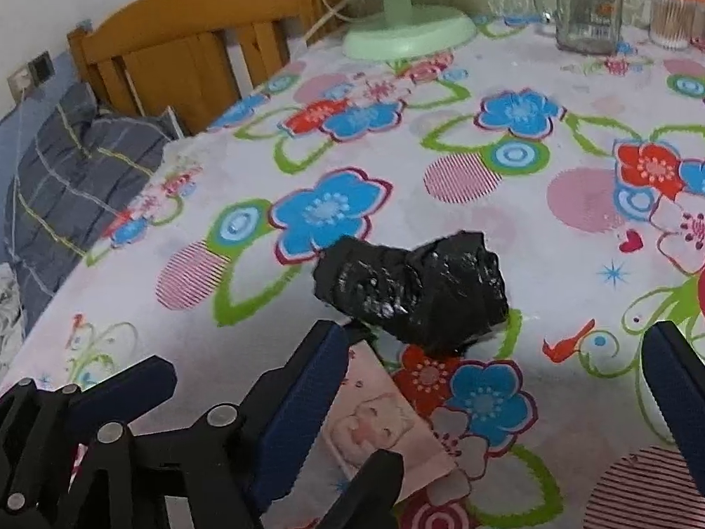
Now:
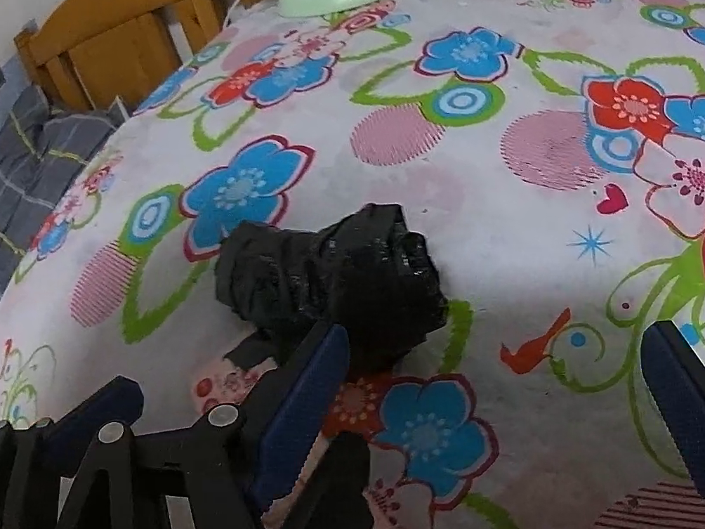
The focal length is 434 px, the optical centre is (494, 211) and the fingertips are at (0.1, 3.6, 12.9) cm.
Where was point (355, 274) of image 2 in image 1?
[449, 279]
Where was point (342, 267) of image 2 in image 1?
[441, 272]
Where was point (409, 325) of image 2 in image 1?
[483, 318]
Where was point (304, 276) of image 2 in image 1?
[400, 280]
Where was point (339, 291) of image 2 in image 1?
[436, 291]
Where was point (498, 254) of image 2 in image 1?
[543, 277]
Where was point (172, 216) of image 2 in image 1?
[262, 225]
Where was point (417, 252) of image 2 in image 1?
[493, 266]
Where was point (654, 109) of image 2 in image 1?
[670, 171]
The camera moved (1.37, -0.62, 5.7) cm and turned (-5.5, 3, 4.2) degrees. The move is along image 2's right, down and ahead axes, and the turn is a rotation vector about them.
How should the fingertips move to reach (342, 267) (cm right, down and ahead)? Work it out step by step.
Match in image 1: (441, 272)
Lens distortion: too large to triangulate
Depth ≈ 11.5 cm
Right of the camera ≈ -4.2 cm
Down from the camera ≈ 1.5 cm
Offset = (right, down, depth) - fingertips = (-4.2, 1.5, 11.5) - (0.1, 3.6, 12.9) = (-4.3, -2.1, -1.4) cm
If I closed now, would that point be between the fingertips? no
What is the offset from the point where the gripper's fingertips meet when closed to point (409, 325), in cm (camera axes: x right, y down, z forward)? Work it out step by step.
Match in image 1: (483, 318)
Lens distortion: small
Corrected for the turn = (483, 318) rotated by (5.5, -3, -4.2) degrees = (467, 276)
Disparity in x = 467 - 409 = 58 px
Pixels from centre = 467 - 494 = -27 px
Depth = (focal length × move right - pixels from centre × move ahead) / disparity = (434 × 1.37 - (-27) × 5.7) / 58 = (594.58 - (-153.9)) / 58 = 748.48 / 58 = 12.9 cm
Right of the camera = (x - centre x) × depth / focal length = (409 - 494) × 12.9 / 434 = -2.5 cm
Down from the camera = (y - centre y) × depth / focal length = (325 - 211) × 12.9 / 434 = 3.4 cm
Offset = (right, down, depth) - fingertips = (-2.5, 3.4, 12.9) - (0.1, 3.6, 12.9) = (-2.6, -0.2, 0.0) cm
If I closed now, would that point be between the fingertips? maybe
